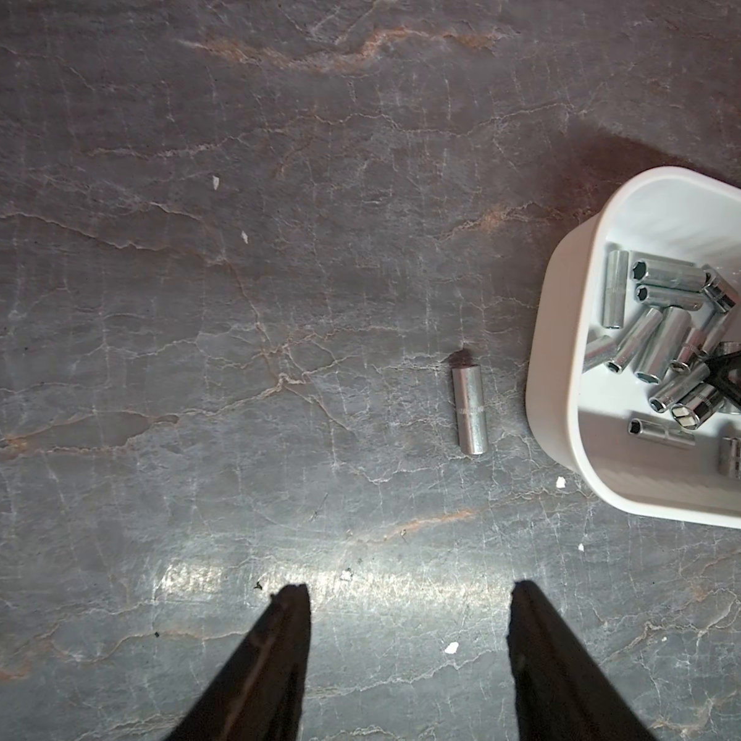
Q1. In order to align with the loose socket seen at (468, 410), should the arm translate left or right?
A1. It's right for the loose socket seen at (468, 410).

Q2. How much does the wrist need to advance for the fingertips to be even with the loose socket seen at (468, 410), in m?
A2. Something like 0.140 metres.

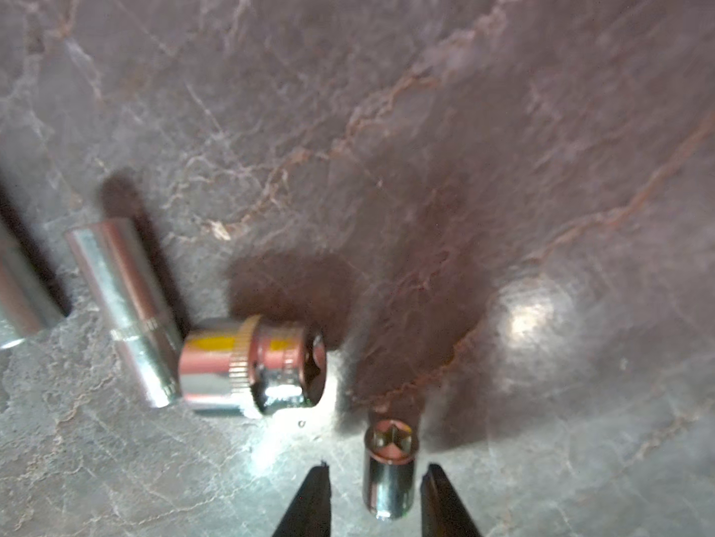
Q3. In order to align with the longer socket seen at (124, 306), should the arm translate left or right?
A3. It's left for the longer socket seen at (124, 306).

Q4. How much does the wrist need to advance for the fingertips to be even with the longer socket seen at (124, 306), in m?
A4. Something like 0.013 metres.

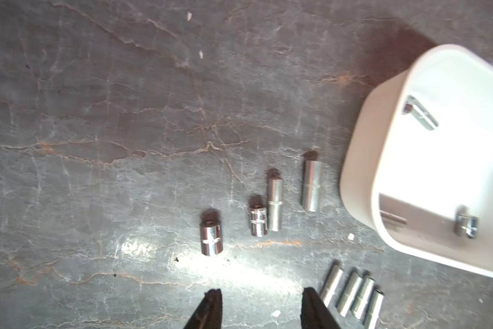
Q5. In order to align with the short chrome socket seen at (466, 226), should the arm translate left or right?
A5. It's right for the short chrome socket seen at (466, 226).

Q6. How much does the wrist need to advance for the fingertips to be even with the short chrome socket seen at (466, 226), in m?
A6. Something like 0.150 metres.

